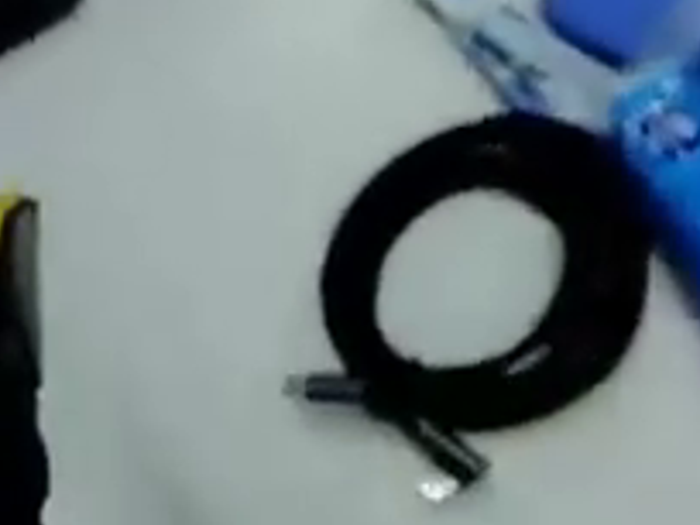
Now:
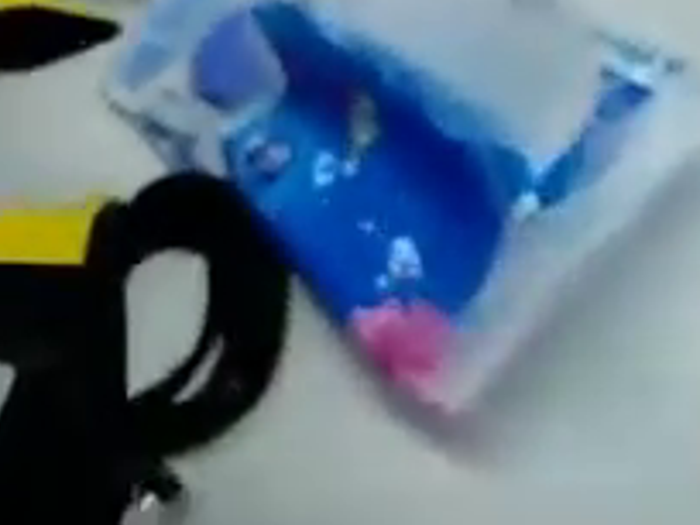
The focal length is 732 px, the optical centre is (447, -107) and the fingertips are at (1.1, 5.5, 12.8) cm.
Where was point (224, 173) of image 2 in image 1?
[601, 130]
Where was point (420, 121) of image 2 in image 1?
out of view
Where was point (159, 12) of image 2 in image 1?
out of view
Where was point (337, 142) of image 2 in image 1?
out of view
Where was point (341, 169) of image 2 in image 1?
out of view
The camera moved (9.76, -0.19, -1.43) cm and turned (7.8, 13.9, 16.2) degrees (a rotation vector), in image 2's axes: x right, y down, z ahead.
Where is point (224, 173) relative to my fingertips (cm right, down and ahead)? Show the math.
In image 1: (601, 130)
Lens distortion: too large to triangulate
Depth by eye ≈ 24.4 cm
Right of the camera ≈ -8.1 cm
Down from the camera ≈ 10.2 cm
From the fingertips = (right, down, depth) − fingertips = (-8.1, 10.2, 24.4) − (1.1, 5.5, 12.8) = (-9.2, 4.7, 11.6) cm
Between the fingers? no
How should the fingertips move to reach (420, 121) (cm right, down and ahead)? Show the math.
In image 1: out of view, so can't triangulate
Depth by eye ≈ 17.8 cm
Right of the camera ≈ -0.7 cm
Down from the camera ≈ 5.8 cm
From the fingertips = (right, down, depth) − fingertips = (-0.7, 5.8, 17.8) − (1.1, 5.5, 12.8) = (-1.8, 0.3, 5.0) cm
Between the fingers? no
